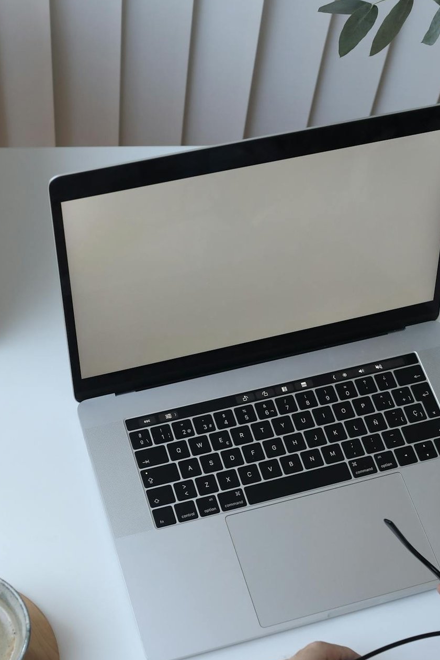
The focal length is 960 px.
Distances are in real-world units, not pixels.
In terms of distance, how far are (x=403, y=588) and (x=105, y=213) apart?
403 millimetres

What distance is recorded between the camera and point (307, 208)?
845 mm

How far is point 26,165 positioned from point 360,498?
21.2 inches

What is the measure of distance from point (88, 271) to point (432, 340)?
14.5 inches

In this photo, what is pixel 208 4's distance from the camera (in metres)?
1.29

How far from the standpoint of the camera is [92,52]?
4.31ft

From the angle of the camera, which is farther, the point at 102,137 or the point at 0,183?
the point at 102,137

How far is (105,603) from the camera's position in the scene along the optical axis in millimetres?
806

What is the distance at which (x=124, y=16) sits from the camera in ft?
4.26

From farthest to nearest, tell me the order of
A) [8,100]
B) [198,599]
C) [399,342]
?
1. [8,100]
2. [399,342]
3. [198,599]

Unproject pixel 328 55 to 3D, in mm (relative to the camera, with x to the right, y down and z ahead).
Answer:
(159, -400, 1400)

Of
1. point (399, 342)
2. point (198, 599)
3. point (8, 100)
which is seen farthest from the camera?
point (8, 100)

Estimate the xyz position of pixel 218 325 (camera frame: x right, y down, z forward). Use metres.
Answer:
(0.00, 0.00, 0.90)

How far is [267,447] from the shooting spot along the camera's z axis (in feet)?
2.88

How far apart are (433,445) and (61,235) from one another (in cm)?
40

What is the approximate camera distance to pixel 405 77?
146 cm

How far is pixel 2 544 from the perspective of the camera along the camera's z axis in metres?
0.83

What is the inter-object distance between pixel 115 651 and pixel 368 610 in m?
0.22

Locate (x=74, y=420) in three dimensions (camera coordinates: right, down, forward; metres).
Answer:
(-0.14, 0.08, 0.90)

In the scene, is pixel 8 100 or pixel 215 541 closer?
pixel 215 541

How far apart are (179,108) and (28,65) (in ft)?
0.77

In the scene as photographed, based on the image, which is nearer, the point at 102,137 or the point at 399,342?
the point at 399,342

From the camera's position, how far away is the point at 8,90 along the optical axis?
1.35 metres
